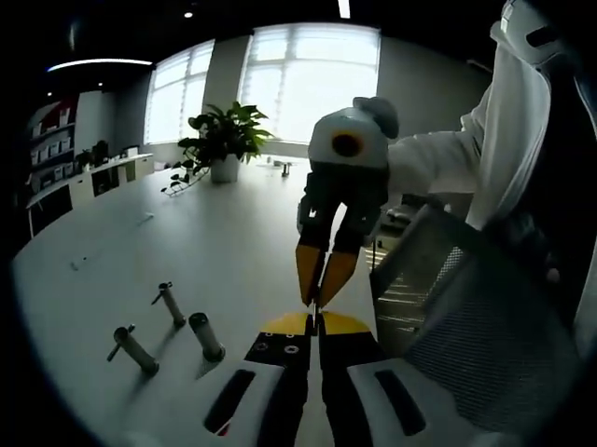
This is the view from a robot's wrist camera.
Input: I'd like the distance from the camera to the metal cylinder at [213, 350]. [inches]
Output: Around 6 inches.
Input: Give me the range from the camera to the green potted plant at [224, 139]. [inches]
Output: Around 27 inches.
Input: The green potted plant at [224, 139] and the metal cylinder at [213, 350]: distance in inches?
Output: Around 30 inches.
